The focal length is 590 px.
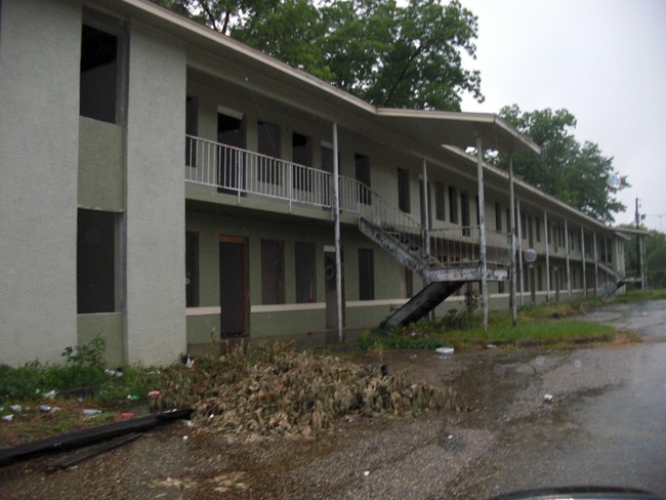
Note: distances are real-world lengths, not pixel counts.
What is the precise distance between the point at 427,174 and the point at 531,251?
7004mm

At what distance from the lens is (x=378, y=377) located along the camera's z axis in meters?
7.50

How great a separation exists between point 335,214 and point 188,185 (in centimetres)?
397

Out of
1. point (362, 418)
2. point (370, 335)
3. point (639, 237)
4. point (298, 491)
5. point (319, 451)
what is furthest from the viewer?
point (639, 237)

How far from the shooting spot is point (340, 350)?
12.5 metres

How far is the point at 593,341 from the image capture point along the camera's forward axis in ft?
42.6

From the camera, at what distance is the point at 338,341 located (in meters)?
13.6

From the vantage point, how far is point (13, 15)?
8367 millimetres

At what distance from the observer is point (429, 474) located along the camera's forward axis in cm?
483

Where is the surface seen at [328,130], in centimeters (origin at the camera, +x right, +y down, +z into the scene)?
(-13, -338, 1661)

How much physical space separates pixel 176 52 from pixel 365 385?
706cm

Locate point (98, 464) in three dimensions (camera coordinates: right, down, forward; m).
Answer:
(-2.07, 1.90, 5.19)

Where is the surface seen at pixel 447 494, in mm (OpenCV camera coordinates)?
(861, 1841, 4414)

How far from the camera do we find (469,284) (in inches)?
787

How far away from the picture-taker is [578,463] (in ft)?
16.5

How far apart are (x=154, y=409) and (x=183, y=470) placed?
2224 mm

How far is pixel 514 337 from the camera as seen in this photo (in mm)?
13523

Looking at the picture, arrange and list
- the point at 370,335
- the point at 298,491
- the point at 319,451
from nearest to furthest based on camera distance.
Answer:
the point at 298,491 → the point at 319,451 → the point at 370,335

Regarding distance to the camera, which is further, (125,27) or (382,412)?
(125,27)

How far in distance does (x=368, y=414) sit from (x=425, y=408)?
2.38 feet

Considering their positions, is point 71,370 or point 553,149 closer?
point 71,370

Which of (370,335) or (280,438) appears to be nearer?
(280,438)

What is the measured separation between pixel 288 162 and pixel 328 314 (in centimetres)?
527
